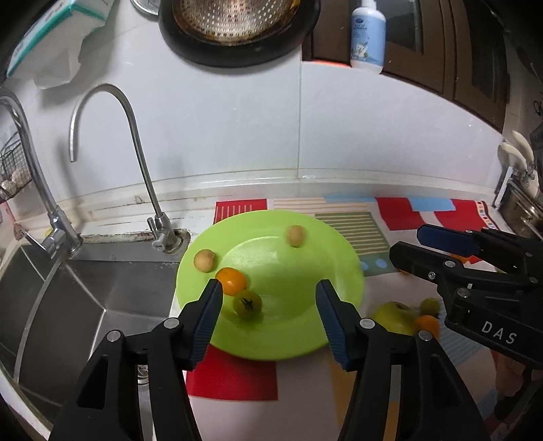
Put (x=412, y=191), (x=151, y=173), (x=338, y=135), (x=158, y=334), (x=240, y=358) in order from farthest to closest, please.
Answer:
(x=412, y=191) → (x=151, y=173) → (x=338, y=135) → (x=240, y=358) → (x=158, y=334)

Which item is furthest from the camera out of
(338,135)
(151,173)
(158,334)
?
(151,173)

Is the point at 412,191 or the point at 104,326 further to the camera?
the point at 412,191

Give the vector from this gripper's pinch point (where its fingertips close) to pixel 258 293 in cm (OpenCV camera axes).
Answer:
(-1.2, 3.6, 9.9)

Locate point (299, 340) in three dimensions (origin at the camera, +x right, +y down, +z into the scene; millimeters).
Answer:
(29, 103, 175)

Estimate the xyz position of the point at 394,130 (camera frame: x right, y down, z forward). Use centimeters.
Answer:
(23.0, -18.3, 30.0)

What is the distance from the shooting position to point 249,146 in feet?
1.05

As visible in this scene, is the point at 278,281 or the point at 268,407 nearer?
the point at 268,407

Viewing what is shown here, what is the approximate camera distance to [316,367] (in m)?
0.16

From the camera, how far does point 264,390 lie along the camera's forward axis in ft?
0.48

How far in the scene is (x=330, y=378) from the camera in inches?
6.02

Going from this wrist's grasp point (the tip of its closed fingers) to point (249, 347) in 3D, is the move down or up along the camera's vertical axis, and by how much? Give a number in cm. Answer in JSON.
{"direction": "down", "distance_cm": 7.2}

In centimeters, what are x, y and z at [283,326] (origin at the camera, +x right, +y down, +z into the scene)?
(1.4, 9.7, 19.4)

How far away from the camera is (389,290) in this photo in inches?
8.86

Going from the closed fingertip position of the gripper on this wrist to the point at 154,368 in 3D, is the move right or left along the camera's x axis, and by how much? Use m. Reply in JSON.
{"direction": "left", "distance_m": 0.038}

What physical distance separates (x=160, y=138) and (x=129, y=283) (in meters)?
0.24

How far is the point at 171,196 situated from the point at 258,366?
0.32 m

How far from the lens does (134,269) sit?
0.931 feet

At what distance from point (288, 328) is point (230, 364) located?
0.07 metres

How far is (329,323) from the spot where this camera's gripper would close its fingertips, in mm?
51

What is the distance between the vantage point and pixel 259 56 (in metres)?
0.21

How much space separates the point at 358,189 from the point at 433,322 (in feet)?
0.90

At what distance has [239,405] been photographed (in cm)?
13.5

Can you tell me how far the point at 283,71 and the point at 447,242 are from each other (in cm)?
29.7

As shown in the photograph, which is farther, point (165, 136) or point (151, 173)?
point (151, 173)

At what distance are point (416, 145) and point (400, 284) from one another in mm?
285

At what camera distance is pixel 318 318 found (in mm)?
195
